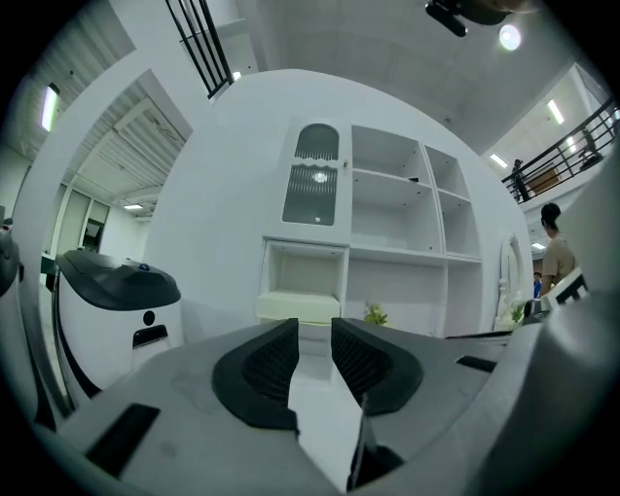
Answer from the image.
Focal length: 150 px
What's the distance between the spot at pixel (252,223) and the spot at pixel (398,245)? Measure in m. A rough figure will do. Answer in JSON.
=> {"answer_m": 0.79}
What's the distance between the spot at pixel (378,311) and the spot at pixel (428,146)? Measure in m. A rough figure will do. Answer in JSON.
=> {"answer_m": 0.89}
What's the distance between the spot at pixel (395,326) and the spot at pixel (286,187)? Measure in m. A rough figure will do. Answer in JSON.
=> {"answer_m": 0.82}
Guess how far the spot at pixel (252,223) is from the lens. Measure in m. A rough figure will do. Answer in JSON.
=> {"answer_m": 0.76}
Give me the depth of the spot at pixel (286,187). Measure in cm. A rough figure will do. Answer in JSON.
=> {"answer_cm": 51}
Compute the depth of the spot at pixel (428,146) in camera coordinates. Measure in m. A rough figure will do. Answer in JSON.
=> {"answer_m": 0.57}
